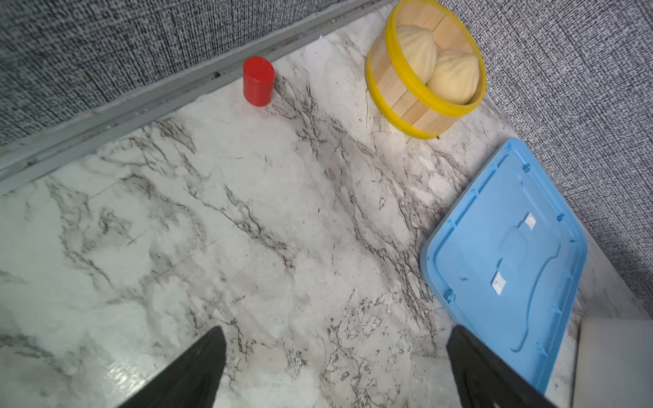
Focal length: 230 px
Sliding the blue lid toward the red cup? Push it right or left, as the camera sees it?
Answer: left
If the red cup were exchanged with the blue lid, would the red cup have to travel leftward in the camera's view?
Answer: no
Suppose a depth-based mist overlay is applied to the picture. Which of the blue lid or the red cup would be hidden more by the mist?
Answer: the blue lid
With a gradient filter shading the lower part of the frame, which of the red cup or the blue lid receives heavier shading?
Answer: the blue lid
